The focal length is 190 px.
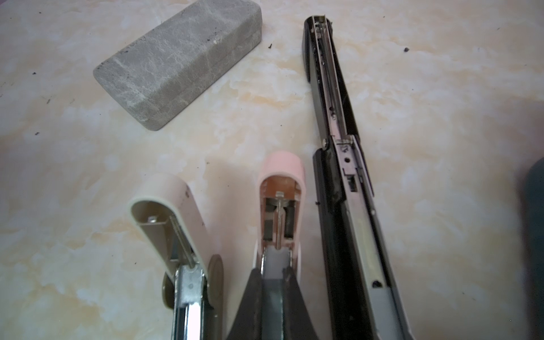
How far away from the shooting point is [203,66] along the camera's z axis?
0.577 ft

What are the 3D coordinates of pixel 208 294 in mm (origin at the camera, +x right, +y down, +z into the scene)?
(-34, 63, 103)

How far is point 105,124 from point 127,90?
0.06 meters

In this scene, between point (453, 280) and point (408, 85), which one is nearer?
point (453, 280)

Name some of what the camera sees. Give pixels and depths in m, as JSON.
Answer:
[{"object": "pink stapler", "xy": [282, 174], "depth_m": 0.077}, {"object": "cream stapler", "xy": [176, 206], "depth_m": 0.079}, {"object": "long black stapler", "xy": [339, 147], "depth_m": 0.131}]

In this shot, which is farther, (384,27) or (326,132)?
(384,27)

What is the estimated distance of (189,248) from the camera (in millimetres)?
102

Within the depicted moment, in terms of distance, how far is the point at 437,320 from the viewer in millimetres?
113

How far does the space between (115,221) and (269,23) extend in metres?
0.26

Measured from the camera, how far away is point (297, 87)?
0.19 metres

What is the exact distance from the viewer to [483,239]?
0.13 m

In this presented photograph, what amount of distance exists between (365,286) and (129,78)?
0.710 ft

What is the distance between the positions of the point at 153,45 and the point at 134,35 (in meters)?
0.11

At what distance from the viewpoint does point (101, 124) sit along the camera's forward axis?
0.603ft

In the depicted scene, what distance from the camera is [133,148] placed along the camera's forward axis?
0.17 meters

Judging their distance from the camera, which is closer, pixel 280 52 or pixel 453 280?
pixel 453 280

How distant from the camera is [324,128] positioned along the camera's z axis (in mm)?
145

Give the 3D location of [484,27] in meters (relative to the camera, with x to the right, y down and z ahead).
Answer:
(0.245, -0.153, 0.218)
